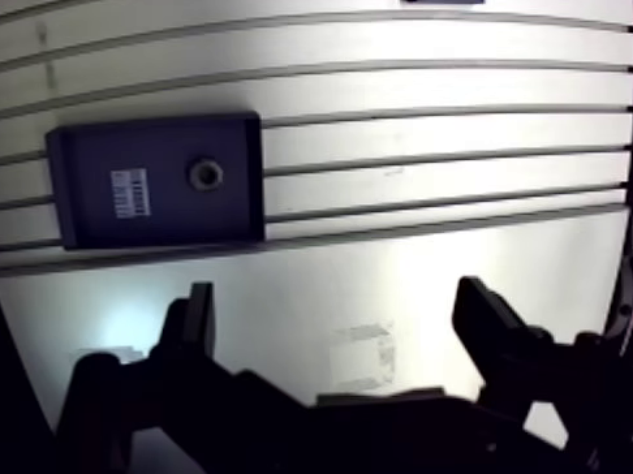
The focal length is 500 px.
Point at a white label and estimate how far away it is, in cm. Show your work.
Pixel: (128, 179)
Opposite edges: (128, 169), (132, 216)
Span in the image = √((132 - 128)² + (216 - 169)²) = 47 px
Physical span ≈ 4.9 cm
Depth = focal length · physical span / span in the image = 500 · 4.9 / 47 = 52.1 cm
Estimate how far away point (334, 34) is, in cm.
44.9
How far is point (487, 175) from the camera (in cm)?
50.4
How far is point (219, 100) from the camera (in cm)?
47.3
